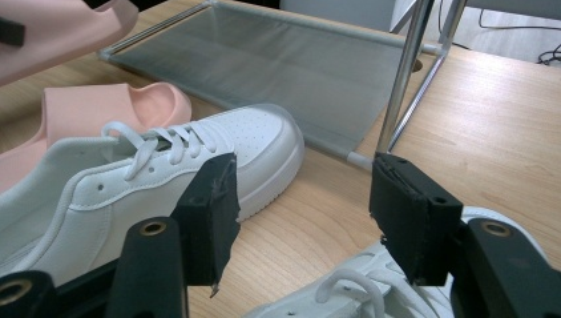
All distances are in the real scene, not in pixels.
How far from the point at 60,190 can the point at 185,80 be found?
0.807 ft

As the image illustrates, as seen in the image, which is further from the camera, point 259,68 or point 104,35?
point 259,68

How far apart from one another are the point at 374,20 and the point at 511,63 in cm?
142.8

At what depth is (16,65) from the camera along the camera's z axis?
0.301 meters

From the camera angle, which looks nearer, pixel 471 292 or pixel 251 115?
pixel 471 292

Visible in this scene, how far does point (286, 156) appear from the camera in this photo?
25.5 centimetres

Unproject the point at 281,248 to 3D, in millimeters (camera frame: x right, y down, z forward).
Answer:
(1, 73, 238)

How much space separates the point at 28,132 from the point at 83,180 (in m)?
0.294

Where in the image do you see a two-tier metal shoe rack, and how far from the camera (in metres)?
(278, 59), 0.436 metres

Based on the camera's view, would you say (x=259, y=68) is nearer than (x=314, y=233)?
No

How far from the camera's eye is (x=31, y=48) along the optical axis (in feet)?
0.995

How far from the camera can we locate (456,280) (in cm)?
6.9

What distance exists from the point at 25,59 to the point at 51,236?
0.251 m

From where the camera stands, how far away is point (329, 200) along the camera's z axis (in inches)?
10.47

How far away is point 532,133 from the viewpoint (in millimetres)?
307

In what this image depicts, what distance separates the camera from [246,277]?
0.223 metres

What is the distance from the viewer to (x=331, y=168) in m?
0.290

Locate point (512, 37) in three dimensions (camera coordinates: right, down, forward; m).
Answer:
(1.354, -0.707, 1.677)
